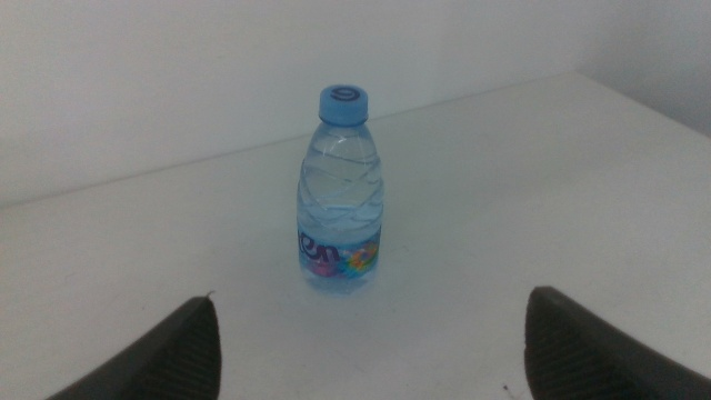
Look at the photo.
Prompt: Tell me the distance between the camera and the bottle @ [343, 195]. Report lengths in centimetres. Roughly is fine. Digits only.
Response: 33

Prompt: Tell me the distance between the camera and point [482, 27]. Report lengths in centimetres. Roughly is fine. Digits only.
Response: 65

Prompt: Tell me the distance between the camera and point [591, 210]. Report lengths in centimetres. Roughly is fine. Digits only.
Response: 52

